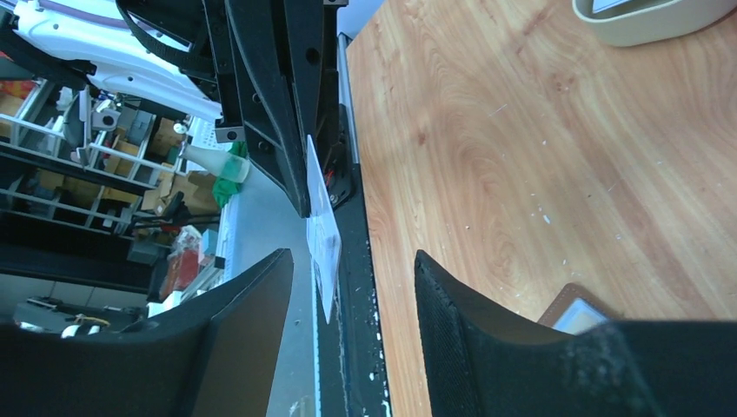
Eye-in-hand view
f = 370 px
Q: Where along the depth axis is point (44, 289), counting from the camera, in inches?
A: 121
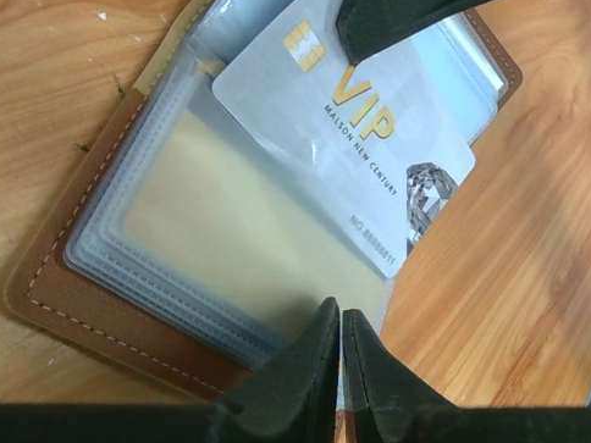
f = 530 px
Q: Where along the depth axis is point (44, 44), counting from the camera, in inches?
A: 5
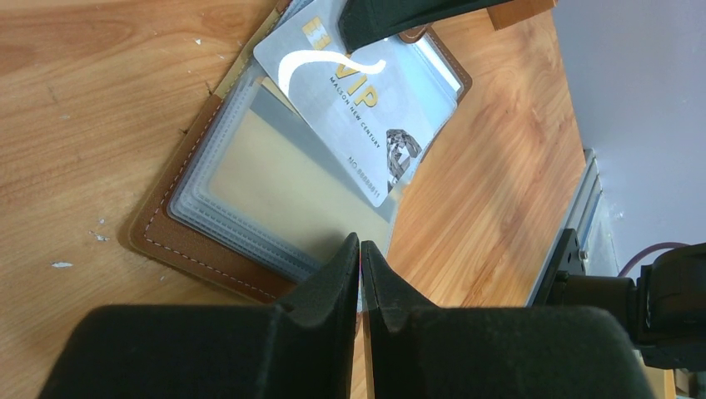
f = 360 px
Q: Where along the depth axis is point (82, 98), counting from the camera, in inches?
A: 4
